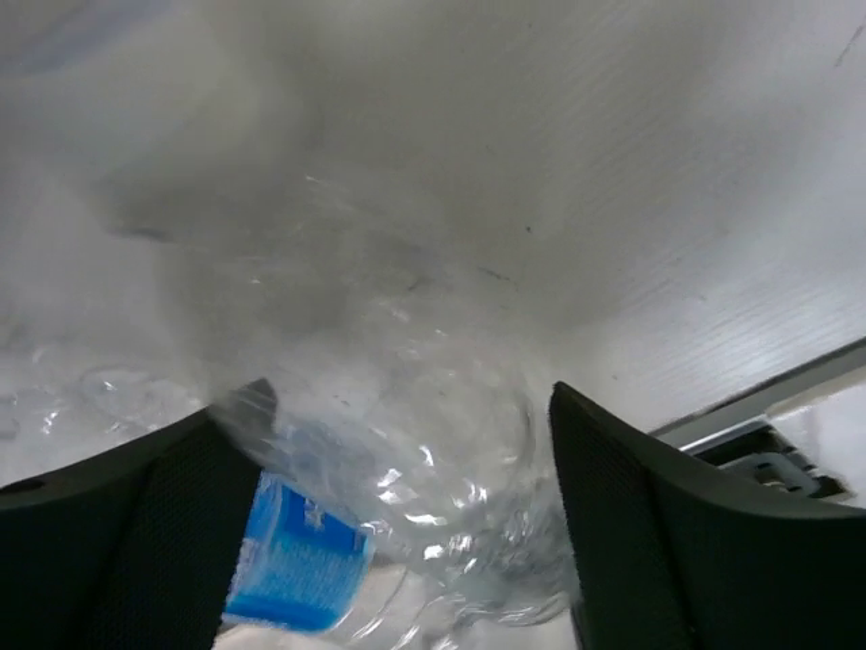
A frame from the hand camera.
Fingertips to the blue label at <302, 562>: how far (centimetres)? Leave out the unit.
7.1
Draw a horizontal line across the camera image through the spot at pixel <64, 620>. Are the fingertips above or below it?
above
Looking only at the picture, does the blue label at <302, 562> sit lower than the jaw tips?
yes
